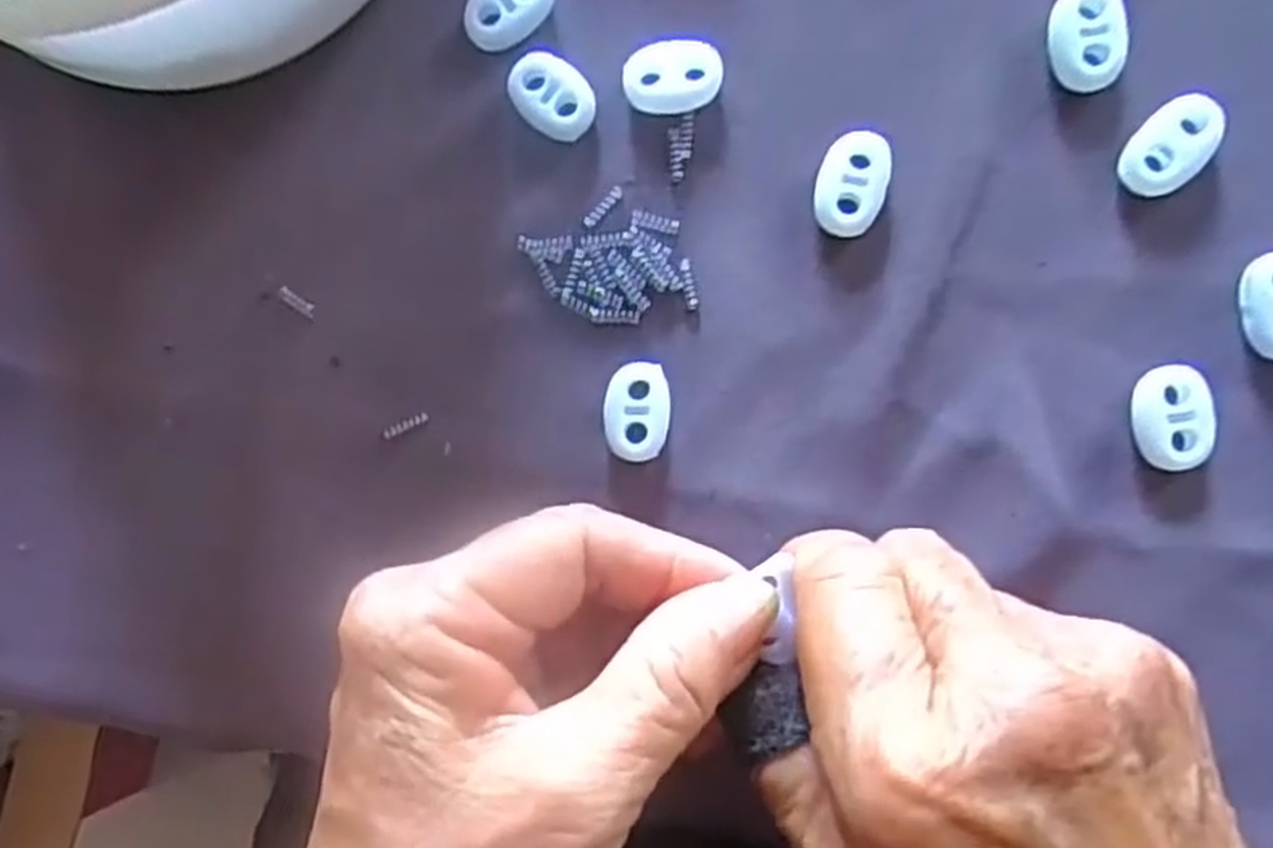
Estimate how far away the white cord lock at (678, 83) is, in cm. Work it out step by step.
Opposite edges: (621, 78), (723, 78)
Physical size ≈ 2.4 cm
Size in pixels = 723 − 621 = 102 px
Focal length ≈ 980 px
Distance from the camera = focal length × physical size ÷ size in pixels = 980 × 2.4 ÷ 102 = 23.1 cm
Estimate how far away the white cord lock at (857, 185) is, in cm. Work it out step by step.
Opposite edges: (863, 129), (840, 239)
Physical size ≈ 2.6 cm
Size in pixels = √((863 − 840)² + (239 − 129)²) = 112 px
Distance from the camera = focal length × physical size ÷ size in pixels = 980 × 2.6 ÷ 112 = 22.8 cm
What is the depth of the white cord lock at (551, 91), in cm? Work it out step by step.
Opposite edges: (516, 61), (587, 132)
Physical size ≈ 2.4 cm
Size in pixels = √((587 − 516)² + (132 − 61)²) = 100 px
Distance from the camera = focal length × physical size ÷ size in pixels = 980 × 2.4 ÷ 100 = 23.5 cm
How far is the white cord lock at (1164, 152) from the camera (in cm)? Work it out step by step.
Opposite edges: (1127, 192), (1217, 102)
Physical size ≈ 2.8 cm
Size in pixels = √((1217 − 1127)² + (192 − 102)²) = 127 px
Distance from the camera = focal length × physical size ÷ size in pixels = 980 × 2.8 ÷ 127 = 21.6 cm
